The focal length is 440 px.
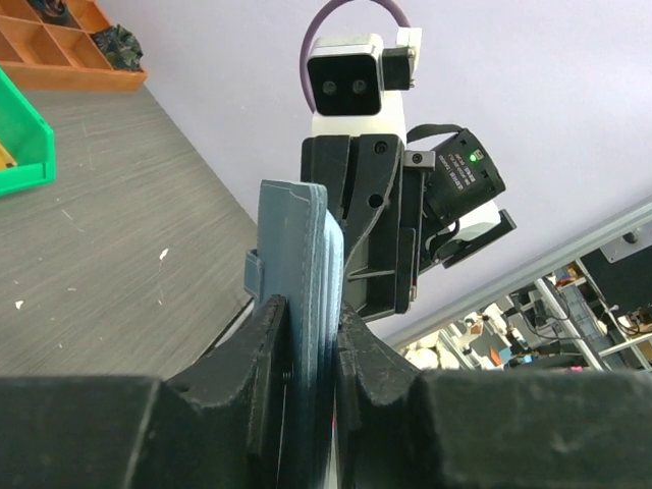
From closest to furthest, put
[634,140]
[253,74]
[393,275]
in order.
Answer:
[393,275] < [634,140] < [253,74]

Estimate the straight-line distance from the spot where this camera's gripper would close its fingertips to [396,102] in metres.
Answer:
0.164

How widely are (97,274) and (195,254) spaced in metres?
0.192

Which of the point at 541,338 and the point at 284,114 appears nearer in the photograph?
the point at 284,114

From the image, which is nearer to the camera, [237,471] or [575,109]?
[237,471]

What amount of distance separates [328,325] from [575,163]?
814 millimetres

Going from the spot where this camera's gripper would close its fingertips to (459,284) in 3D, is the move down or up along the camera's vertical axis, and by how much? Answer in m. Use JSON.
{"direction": "down", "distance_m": 0.063}

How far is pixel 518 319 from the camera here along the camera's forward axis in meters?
1.020

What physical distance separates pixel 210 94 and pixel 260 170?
0.183 meters

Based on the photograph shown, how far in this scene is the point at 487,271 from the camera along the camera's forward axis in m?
0.879

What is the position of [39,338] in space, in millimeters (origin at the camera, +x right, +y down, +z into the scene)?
(-312, 103, 465)

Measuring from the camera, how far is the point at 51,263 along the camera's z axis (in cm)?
52.3

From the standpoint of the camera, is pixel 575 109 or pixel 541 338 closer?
pixel 575 109

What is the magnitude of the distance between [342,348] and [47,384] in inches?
2.67

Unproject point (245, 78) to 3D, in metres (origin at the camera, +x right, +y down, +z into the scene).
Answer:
(-0.160, -0.326, 0.862)

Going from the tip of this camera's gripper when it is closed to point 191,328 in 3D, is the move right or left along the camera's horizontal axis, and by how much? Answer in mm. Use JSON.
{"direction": "left", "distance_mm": 193}

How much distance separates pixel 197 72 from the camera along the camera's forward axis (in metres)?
0.880

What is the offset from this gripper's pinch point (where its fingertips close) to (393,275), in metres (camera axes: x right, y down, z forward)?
(0.045, -0.001, 0.100)

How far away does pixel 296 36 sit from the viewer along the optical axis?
0.813 m

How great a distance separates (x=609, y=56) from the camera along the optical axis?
2.337ft

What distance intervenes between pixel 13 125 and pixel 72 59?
275mm

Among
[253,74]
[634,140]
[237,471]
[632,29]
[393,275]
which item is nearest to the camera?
[237,471]

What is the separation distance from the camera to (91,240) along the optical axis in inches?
23.09

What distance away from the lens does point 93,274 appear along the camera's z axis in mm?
562

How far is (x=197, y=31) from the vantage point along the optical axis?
85.2 centimetres

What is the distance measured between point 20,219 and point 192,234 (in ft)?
0.910

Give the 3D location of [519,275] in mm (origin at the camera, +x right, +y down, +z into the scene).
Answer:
(371, 60, 855)
